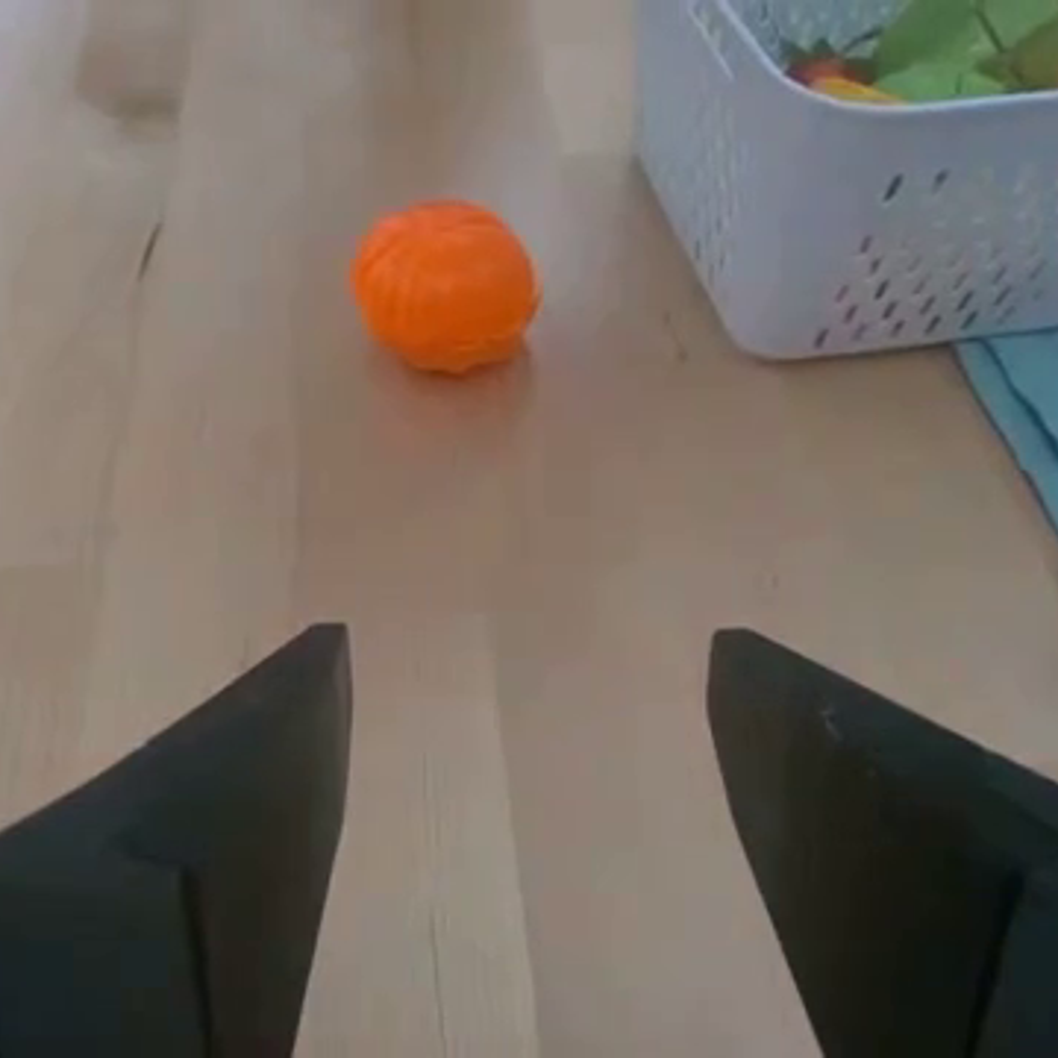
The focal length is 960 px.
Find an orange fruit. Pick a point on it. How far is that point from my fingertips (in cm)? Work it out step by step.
Where the fingertips would meet: at (539, 684), depth ≈ 10.9 cm
Orange fruit: at (445, 289), depth ≈ 25.8 cm
Forward = object depth - fingertip depth = 25.8 - 10.9 = 14.9 cm
Right of the fingertips ≈ -1.1 cm
Down from the fingertips ≈ -8.1 cm
Straight-line distance = sqrt(forward^2 + right^2 + down^2) = sqrt(14.9^2 + (-1.1)^2 + (-8.1)^2) = 17.0 cm
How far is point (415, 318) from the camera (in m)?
0.260
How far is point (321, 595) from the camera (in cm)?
23.7
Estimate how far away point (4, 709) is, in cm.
21.9
